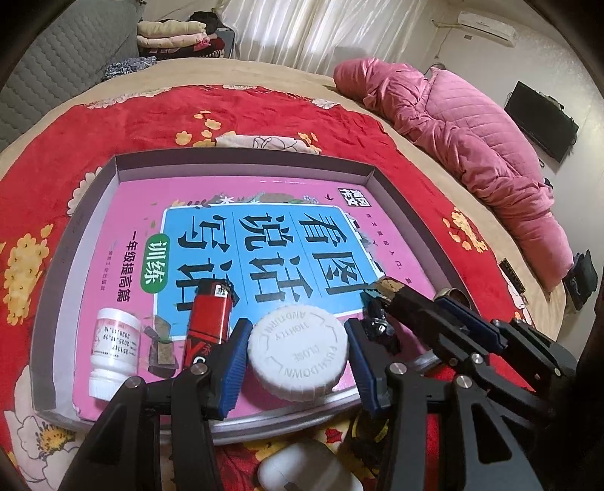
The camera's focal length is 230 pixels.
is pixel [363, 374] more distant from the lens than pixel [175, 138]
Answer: no
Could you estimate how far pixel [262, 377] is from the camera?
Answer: 93 mm
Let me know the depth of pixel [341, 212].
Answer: 226 mm
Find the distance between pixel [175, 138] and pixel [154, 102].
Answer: 196 mm
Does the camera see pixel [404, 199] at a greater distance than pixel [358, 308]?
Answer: yes
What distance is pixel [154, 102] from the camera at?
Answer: 289 mm
